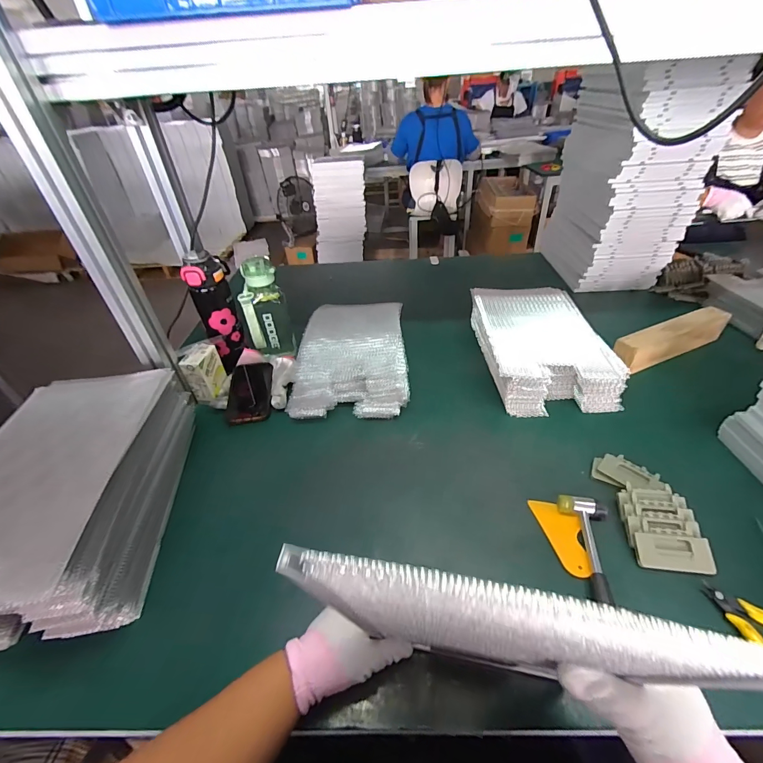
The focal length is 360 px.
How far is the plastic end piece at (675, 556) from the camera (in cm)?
45.8
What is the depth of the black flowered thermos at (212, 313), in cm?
74.0
